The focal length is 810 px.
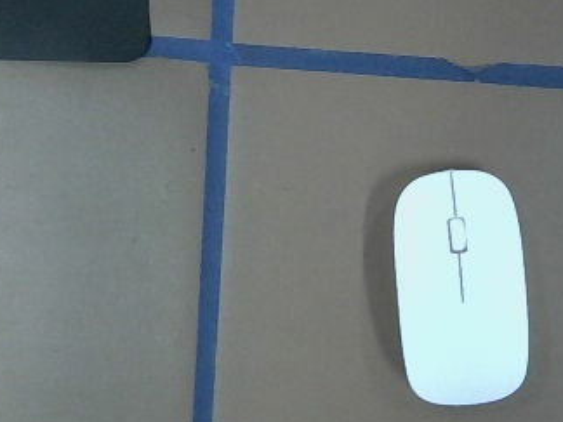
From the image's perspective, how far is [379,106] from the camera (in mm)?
367

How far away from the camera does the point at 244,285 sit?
39.6cm

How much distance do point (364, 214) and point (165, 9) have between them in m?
0.131

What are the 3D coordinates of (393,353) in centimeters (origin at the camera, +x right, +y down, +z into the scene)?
(5.5, 6.9, 39.4)

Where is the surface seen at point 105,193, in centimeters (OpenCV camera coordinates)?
(-8.3, -0.9, 39.4)

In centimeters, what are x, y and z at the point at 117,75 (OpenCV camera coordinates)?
(-7.5, -6.3, 37.9)

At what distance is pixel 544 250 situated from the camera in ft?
1.222

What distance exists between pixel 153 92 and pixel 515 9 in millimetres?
169

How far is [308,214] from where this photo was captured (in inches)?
15.09

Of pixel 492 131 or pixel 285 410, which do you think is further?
pixel 285 410

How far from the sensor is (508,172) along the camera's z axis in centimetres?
36.6

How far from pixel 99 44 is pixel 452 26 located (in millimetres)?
161

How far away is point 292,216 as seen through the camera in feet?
1.261

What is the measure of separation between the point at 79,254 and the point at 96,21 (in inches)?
4.38

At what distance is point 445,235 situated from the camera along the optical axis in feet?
1.167

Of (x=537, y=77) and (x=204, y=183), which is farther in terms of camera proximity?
(x=204, y=183)

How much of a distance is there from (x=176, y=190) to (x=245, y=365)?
9.3 centimetres

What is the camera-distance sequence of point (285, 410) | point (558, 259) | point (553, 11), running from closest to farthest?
point (553, 11)
point (558, 259)
point (285, 410)

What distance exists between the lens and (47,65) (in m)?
0.382

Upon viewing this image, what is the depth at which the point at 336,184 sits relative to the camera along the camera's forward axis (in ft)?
1.241

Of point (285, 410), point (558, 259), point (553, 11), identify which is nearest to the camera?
point (553, 11)

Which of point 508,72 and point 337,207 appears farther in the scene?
point 337,207

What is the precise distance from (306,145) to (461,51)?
83 millimetres
